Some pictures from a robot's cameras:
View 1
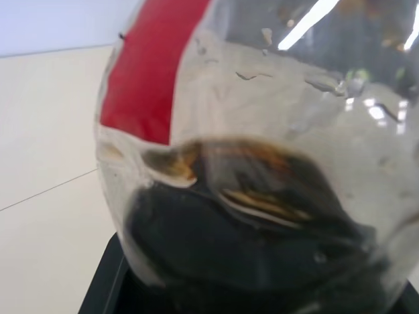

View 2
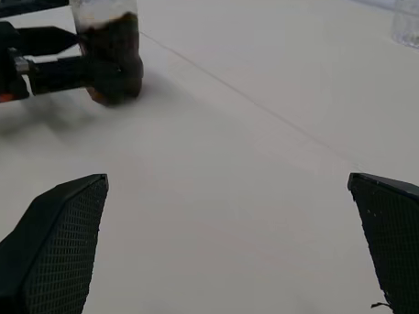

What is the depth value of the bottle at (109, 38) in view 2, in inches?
12.3 inches.

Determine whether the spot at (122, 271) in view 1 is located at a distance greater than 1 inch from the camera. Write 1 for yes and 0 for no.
1

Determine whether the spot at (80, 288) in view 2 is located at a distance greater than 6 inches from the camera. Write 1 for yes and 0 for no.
0

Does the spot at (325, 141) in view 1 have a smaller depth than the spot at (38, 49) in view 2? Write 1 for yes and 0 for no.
1

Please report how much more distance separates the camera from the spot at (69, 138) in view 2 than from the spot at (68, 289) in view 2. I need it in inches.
9.2 inches.

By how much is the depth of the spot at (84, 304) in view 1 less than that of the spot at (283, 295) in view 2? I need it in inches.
5.7 inches.

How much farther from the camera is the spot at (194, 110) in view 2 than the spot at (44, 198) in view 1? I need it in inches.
5.3 inches.

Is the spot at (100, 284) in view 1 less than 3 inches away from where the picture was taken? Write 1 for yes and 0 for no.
1

